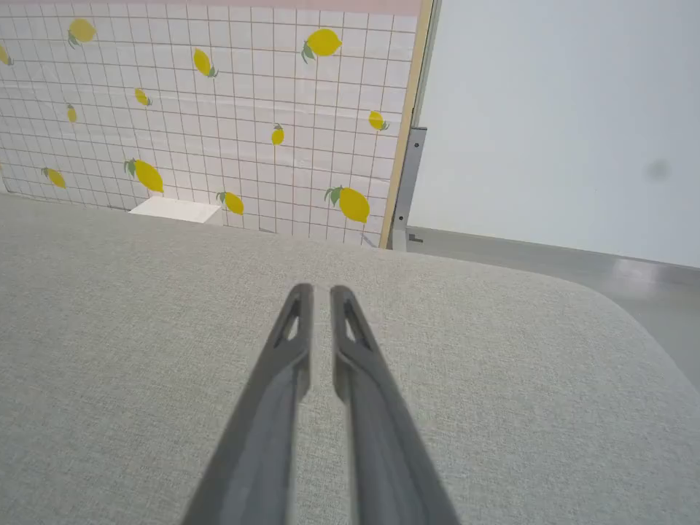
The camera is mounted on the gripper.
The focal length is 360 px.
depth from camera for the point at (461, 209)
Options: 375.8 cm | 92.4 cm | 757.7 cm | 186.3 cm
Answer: 92.4 cm
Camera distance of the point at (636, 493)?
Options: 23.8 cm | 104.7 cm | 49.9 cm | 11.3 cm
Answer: 23.8 cm
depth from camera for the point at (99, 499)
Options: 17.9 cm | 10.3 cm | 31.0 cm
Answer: 17.9 cm
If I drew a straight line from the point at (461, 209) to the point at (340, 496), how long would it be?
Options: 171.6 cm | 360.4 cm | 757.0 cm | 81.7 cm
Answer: 81.7 cm
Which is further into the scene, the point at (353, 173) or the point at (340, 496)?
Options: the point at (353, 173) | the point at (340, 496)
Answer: the point at (353, 173)
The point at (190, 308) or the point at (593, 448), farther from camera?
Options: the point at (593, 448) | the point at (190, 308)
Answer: the point at (190, 308)
